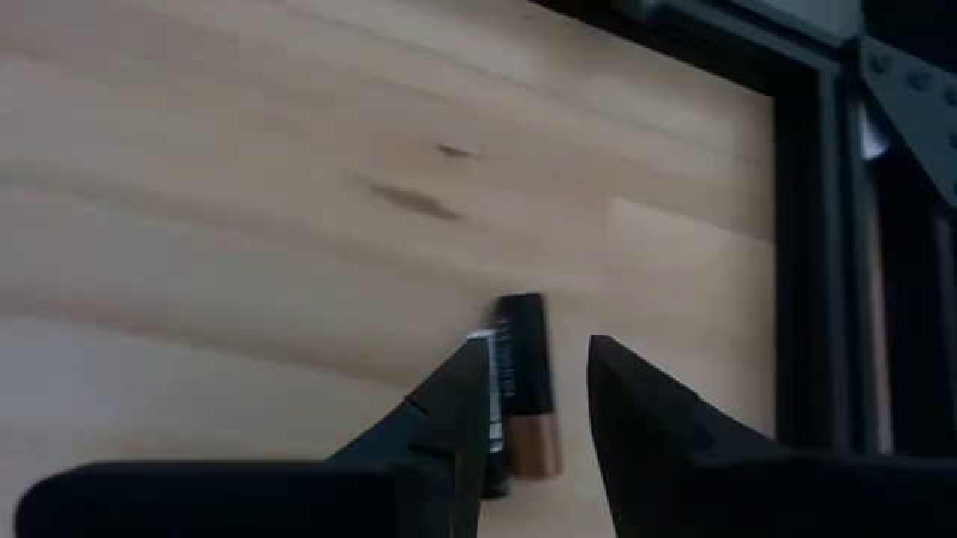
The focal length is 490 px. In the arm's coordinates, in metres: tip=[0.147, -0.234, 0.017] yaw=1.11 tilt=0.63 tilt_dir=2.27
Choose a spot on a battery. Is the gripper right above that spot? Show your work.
Battery: at (522, 384)
Where the gripper would land: (499, 357)
Gap right in the picture ~ 0.007 m
Gap up in the picture ~ -0.007 m
Picture right, in the arm's axes = (cos(yaw), sin(yaw)) = (cos(1.11), sin(1.11)) = (0.445, 0.896)
Picture up, in the arm's axes = (-sin(yaw), cos(yaw)) = (-0.896, 0.445)
Move = gap right * picture right + gap up * picture up = 0.007 * (0.445, 0.896) + (-0.007) * (-0.896, 0.445) = (0.009, 0.003) m
Goal = tip + move = (0.147, -0.234) + (0.009, 0.003) = (0.156, -0.231) m
Distance to move = sqrt(0.009**2 + 0.003**2) = 0.009 m
Lined up (within 0.02 m)? 0.009 < 0.02, so yes
